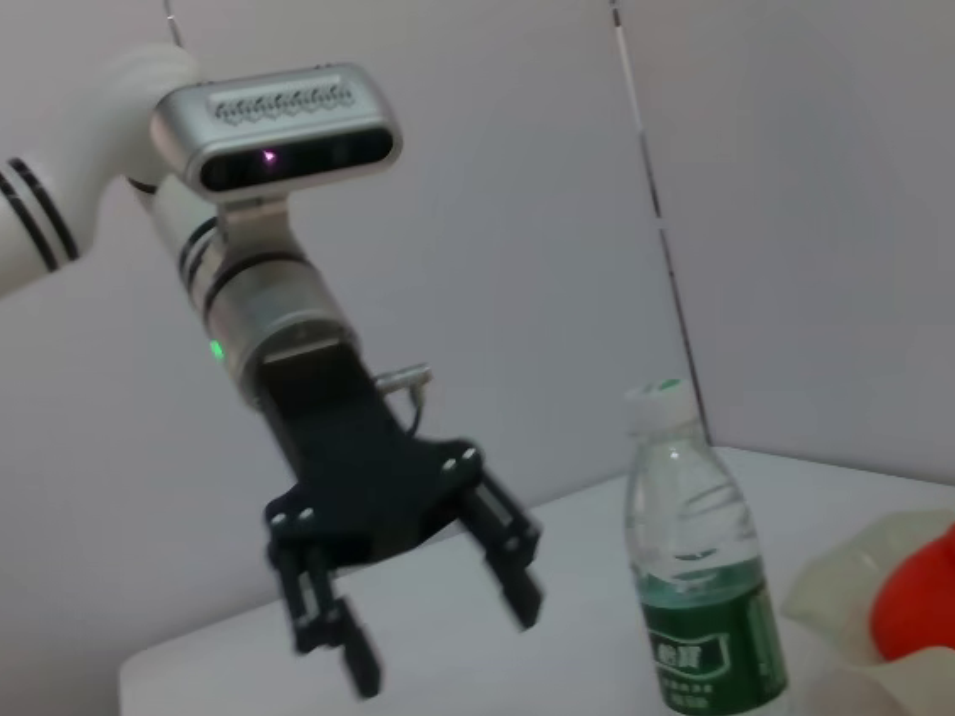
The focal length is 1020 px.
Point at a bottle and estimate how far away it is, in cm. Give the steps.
Location: (703, 584)
Edges: (635, 590), (762, 562)
Size in the image = √((762 - 635)² + (590 - 562)²) = 130 px
Real size ≈ 5.9 cm
Depth = focal length × real size / size in the image = 1020 × 5.9 / 130 = 46.3 cm
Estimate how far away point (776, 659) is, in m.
0.469
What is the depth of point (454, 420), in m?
0.969
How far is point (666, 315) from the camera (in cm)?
102.4
